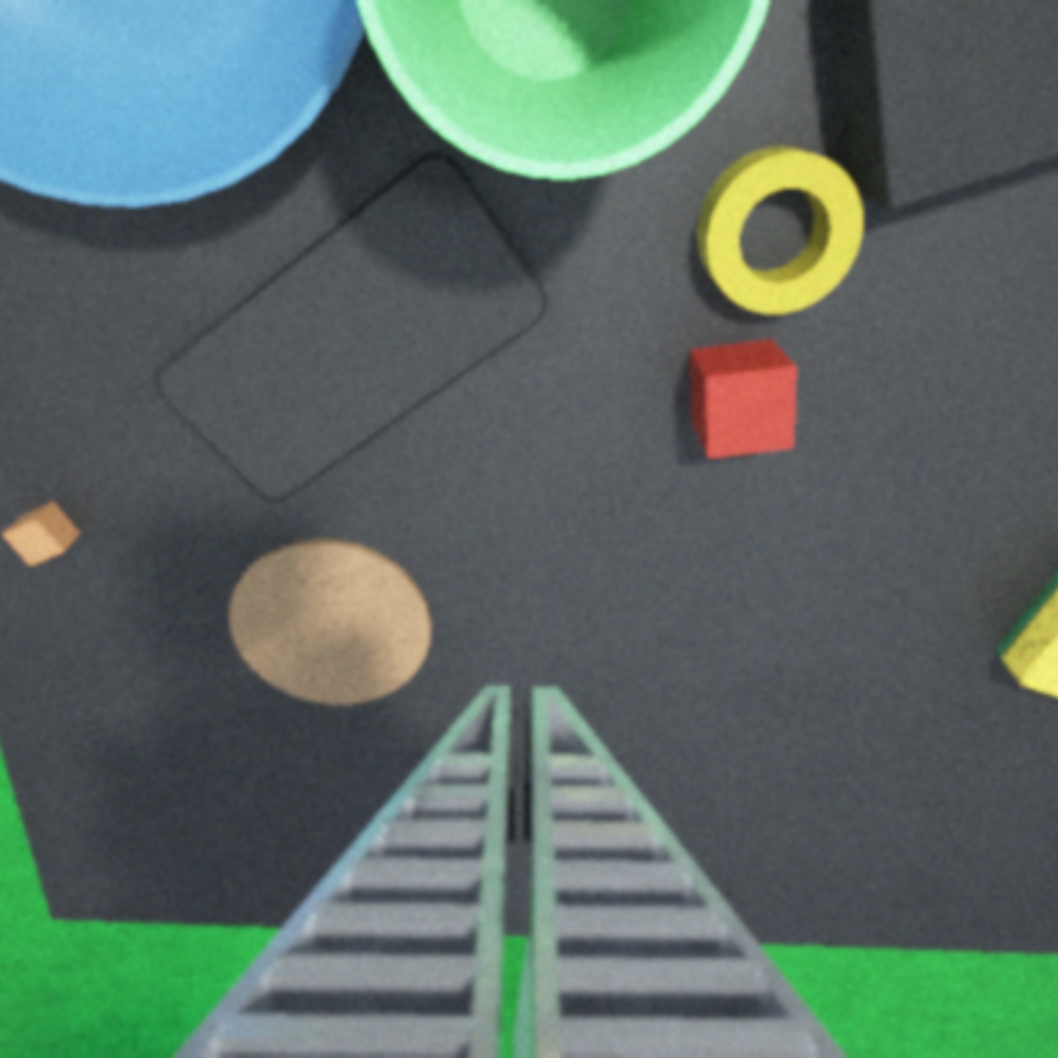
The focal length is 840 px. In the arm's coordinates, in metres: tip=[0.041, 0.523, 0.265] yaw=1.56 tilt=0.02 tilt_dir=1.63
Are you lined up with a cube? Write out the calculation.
Cube: at (742, 398)
Going straight down, the gripper lands at: (514, 294)
Offset right in the image ≈ 0.082 m
Offset up in the image ≈ -0.030 m
Image right, in the arm's axes = (cos(yaw), sin(yaw)) = (cos(1.56), sin(1.56)) = (0.011, 1.000)
Image up, in the arm's axes = (-sin(yaw), cos(yaw)) = (-1.000, 0.011)
Move = offset right × image right + offset up × image up = 0.082 × (0.011, 1.000) + (-0.030) × (-1.000, 0.011) = (0.031, 0.082) m
New position = tip + move = (0.041, 0.523) + (0.031, 0.082) = (0.072, 0.605) m
Distance to move = √(0.031² + 0.082²) = 0.088 m
Lined up (within 0.02 m)? 0.088 ≥ 0.02, so no
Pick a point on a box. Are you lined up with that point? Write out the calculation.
Box: at (1001, 84)
Going straight down, the gripper lands at: (514, 294)
Offset right in the image ≈ 0.145 m
Offset up in the image ≈ 0.073 m
Image right, in the arm's axes = (cos(yaw), sin(yaw)) = (cos(1.56), sin(1.56)) = (0.011, 1.000)
Image up, in the arm's axes = (-sin(yaw), cos(yaw)) = (-1.000, 0.011)
Move = offset right × image right + offset up × image up = 0.145 × (0.011, 1.000) + 0.073 × (-1.000, 0.011) = (-0.071, 0.146) m
New position = tip + move = (0.041, 0.523) + (-0.071, 0.146) = (-0.030, 0.669) m
Distance to move = √((-0.071)² + 0.146²) = 0.162 m
Lined up (within 0.02 m)? 0.162 ≥ 0.02, so no
